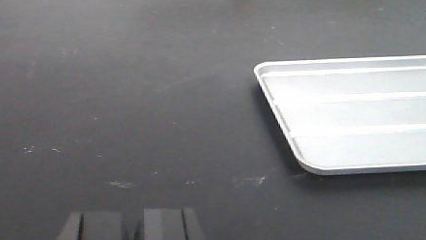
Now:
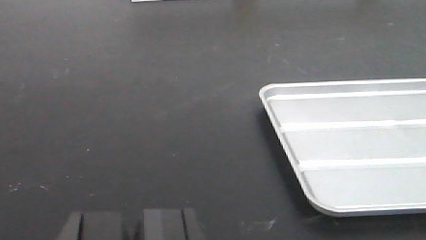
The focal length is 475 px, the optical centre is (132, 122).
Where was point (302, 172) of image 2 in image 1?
[293, 138]
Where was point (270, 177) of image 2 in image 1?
[263, 142]
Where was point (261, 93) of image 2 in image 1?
[255, 70]
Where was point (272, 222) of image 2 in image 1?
[263, 178]
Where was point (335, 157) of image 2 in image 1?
[323, 124]
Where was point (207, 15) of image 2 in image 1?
[207, 1]
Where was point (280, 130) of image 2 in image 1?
[273, 102]
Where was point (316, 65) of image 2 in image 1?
[309, 45]
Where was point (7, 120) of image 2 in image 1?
[20, 93]
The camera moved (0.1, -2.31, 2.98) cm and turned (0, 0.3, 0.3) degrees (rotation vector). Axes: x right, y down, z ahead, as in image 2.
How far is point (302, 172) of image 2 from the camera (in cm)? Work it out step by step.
Same point in image 1: (293, 138)
Lens distortion: small
Without the rotation = (293, 138) rotated by (0, -0.3, -0.3) degrees = (290, 137)
Disparity in y = 137 − 172 = -35 px
Pixels from centre = 137 − 122 = 15 px
Depth = (focal length × move down − pixels from centre × move ahead) / disparity = (475 × (-2.31) − 15 × 2.98) / (-35) = (-1097.25 − 44.7) / (-35) = -1141.95 / (-35) = 32.6 cm
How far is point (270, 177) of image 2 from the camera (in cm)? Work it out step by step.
Same point in image 1: (263, 142)
Lens distortion: small
Without the rotation = (263, 142) rotated by (0, -0.3, -0.3) degrees = (260, 141)
Disparity in y = 141 − 177 = -36 px
Pixels from centre = 141 − 122 = 19 px
Depth = (focal length × move down − pixels from centre × move ahead) / disparity = (475 × (-2.31) − 19 × 2.98) / (-36) = (-1097.25 − 56.62) / (-36) = -1153.87 / (-36) = 32.1 cm
